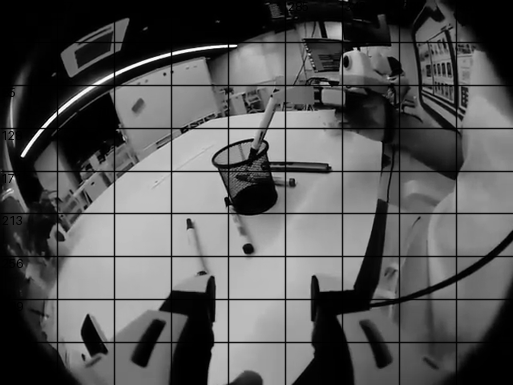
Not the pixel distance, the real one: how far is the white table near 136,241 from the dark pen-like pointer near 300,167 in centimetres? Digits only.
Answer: 39.5
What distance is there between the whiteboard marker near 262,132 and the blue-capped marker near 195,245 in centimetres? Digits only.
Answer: 19.6
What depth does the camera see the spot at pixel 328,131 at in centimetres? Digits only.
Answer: 45.2
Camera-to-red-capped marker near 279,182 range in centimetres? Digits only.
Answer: 31.8
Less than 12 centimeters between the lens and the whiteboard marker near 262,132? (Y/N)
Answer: N
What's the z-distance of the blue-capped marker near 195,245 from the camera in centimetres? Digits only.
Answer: 23.4
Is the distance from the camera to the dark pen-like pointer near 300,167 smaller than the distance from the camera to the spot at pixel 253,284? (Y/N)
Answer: N
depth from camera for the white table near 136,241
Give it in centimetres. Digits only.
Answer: 28.7
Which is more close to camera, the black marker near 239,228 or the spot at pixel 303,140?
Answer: black marker near 239,228
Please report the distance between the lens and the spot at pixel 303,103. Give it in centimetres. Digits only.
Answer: 19.7
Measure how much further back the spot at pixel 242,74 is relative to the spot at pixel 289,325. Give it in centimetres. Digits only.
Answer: 398.8
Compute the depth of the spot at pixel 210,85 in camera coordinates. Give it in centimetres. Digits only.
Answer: 126.9
